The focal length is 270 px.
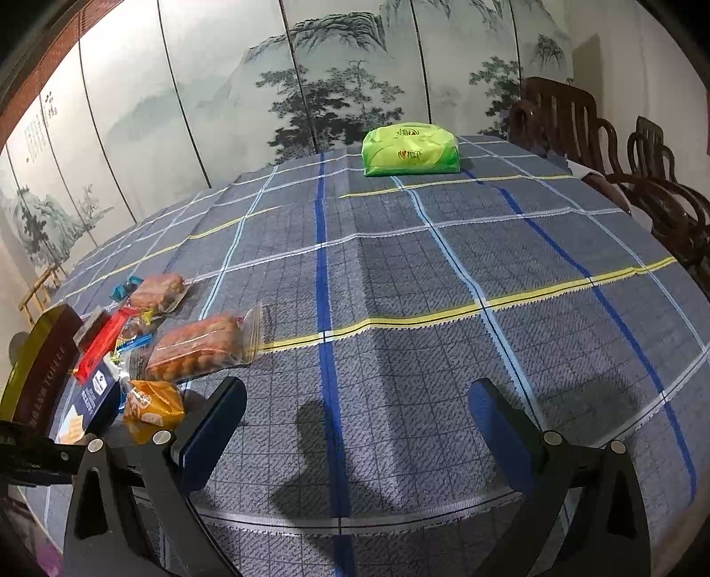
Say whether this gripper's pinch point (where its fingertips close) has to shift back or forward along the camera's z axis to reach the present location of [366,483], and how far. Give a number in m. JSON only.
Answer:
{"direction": "back", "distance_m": 0.024}

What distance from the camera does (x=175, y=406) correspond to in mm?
113

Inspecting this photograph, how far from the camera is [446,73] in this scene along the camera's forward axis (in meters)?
0.80

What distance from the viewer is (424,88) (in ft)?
2.80

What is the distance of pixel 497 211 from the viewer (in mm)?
250

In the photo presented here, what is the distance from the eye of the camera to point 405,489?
0.10 metres

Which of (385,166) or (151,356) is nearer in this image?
(151,356)

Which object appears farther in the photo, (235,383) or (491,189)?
(491,189)

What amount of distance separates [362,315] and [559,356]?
0.428 ft

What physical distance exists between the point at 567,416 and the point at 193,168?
4.381 ft

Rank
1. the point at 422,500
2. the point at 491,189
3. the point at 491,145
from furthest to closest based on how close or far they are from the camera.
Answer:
the point at 491,145 > the point at 491,189 > the point at 422,500

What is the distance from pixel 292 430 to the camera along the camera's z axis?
0.13 meters

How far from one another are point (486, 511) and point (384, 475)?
0.05 metres

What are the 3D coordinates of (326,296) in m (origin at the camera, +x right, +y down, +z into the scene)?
(-0.021, -0.003, 0.199)

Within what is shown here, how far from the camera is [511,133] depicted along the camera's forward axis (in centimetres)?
96.0

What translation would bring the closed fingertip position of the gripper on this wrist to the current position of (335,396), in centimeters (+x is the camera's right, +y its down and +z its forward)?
(-1.2, 1.5, 1.2)

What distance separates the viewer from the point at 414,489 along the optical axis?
0.10m

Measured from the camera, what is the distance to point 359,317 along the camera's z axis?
0.18m

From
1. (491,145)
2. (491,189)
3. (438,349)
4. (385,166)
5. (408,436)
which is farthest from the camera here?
(491,145)

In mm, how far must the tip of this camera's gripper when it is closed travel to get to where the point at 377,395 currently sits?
18

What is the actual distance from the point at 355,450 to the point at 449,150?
1.202 ft

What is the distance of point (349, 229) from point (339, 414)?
0.609 feet

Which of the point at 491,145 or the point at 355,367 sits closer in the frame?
the point at 355,367

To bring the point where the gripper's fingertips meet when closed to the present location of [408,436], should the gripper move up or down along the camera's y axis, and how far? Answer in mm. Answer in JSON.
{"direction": "down", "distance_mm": 28}

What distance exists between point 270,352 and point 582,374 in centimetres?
19.6

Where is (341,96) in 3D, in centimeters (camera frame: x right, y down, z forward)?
(-5.8, -78.4, 83.4)

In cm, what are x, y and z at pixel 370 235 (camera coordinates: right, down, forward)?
(1.4, -6.1, 25.0)
